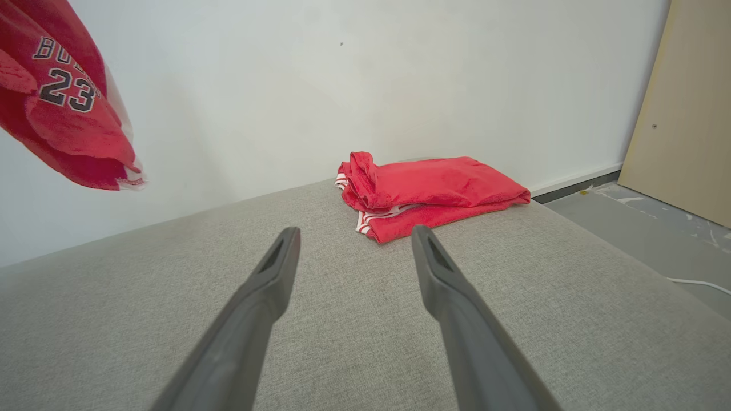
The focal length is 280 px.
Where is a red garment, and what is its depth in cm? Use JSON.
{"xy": [430, 193], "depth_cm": 30.0}
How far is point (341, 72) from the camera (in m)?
0.563
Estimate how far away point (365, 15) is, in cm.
53.0
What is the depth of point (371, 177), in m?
0.313
